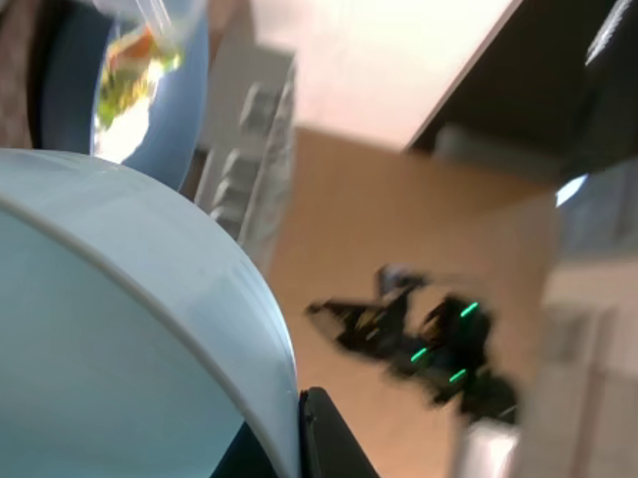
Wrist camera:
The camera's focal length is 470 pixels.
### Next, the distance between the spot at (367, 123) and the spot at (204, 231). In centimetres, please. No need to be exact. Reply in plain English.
The estimated distance from the spot at (204, 231) to the spot at (367, 123) is 102 centimetres.

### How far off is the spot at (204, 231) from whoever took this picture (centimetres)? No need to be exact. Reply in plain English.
The z-distance from the camera to the spot at (204, 231) is 9 centimetres.

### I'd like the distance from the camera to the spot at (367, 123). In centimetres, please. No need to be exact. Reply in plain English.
The spot at (367, 123) appears at a camera distance of 107 centimetres.

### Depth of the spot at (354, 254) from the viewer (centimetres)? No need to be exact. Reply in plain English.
In camera coordinates, the spot at (354, 254) has a depth of 115 centimetres.

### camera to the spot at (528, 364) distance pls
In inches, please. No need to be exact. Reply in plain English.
Looking through the camera, the spot at (528, 364) is about 45 inches away.

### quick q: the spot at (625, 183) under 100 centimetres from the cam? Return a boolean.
False

